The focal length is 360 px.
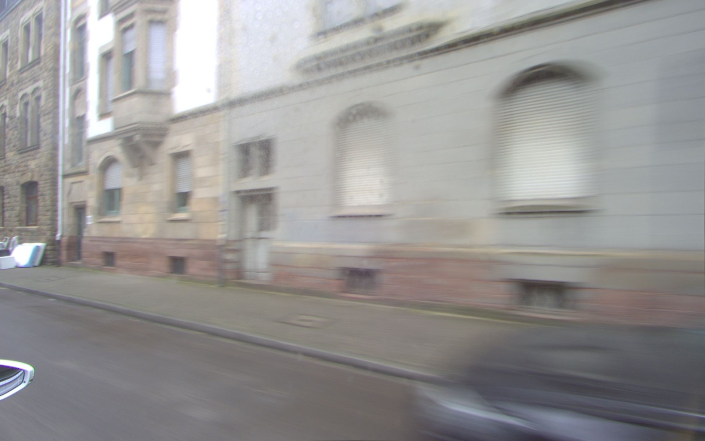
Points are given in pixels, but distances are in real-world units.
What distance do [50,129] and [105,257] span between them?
6781 millimetres

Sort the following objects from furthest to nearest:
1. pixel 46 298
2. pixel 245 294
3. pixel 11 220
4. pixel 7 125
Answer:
pixel 7 125, pixel 11 220, pixel 46 298, pixel 245 294

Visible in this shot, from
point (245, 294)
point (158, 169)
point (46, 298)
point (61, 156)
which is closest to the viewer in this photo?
point (245, 294)

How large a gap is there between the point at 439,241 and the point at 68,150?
15.9 m

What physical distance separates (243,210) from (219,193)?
84 centimetres

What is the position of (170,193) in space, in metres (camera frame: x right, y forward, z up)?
(-5.57, 10.98, 0.99)

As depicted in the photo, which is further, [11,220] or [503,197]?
[11,220]

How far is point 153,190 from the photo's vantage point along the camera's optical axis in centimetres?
1143

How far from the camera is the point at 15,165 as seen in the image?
57.1 ft

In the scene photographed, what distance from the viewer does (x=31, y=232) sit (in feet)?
53.1

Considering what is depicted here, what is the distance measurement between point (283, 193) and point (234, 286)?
2747mm

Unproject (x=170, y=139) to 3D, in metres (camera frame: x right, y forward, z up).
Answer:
(-5.59, 11.01, 2.58)

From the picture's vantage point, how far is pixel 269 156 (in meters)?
9.29

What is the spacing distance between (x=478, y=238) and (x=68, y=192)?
16.2 metres

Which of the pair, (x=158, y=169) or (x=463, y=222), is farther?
(x=158, y=169)

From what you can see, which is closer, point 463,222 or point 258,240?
point 463,222

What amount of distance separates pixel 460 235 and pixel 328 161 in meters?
3.25

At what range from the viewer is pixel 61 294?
9036 millimetres

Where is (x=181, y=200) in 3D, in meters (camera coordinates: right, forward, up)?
(-5.35, 11.24, 0.81)

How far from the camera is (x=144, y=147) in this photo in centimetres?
1112

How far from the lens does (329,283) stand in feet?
25.2

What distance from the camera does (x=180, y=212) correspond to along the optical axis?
36.2 feet

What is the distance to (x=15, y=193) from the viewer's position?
17.4 meters
